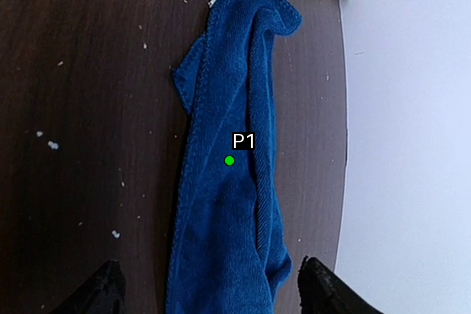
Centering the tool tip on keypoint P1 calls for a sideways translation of 1.1 cm to the right.
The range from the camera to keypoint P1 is 17.4 cm.
